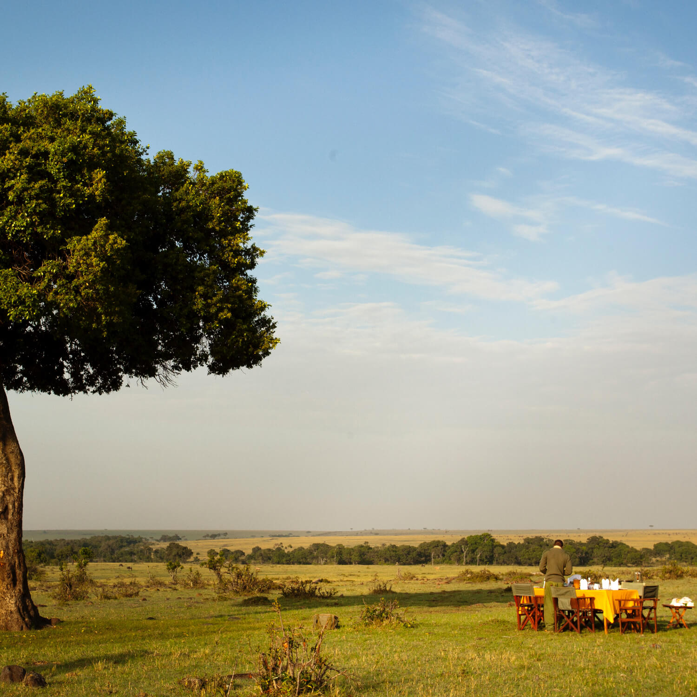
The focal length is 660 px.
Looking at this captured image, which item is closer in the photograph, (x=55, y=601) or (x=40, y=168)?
(x=40, y=168)

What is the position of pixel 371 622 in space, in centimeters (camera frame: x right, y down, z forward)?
(62, 743, 1778)

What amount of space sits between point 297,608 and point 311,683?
1596 centimetres

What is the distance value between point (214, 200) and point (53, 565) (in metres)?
61.0

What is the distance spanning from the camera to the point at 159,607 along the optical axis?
87.7 feet

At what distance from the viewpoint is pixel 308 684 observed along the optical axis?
29.8 ft

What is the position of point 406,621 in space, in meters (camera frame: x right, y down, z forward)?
(1.57, 7.42, 17.80)

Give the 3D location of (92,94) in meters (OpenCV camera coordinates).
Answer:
(-7.51, -7.44, 19.22)

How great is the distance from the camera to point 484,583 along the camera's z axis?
39.1 metres

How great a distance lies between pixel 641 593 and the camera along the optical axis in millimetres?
15258

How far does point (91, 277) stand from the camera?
16.7 m

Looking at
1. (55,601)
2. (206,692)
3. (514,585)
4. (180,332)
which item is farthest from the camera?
(55,601)

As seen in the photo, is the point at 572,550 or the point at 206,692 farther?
the point at 572,550

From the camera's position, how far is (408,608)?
23484mm

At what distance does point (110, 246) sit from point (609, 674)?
572 inches

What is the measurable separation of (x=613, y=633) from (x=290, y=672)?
9.77 meters

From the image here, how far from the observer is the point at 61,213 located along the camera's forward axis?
17.1m

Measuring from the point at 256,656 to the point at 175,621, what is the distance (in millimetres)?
9595

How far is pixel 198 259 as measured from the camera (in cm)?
2116

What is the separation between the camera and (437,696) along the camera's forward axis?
8.99 m

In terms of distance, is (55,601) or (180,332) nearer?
(180,332)

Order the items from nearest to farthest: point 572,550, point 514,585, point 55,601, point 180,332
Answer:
point 514,585 → point 180,332 → point 55,601 → point 572,550

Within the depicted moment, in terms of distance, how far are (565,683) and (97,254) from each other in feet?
46.3
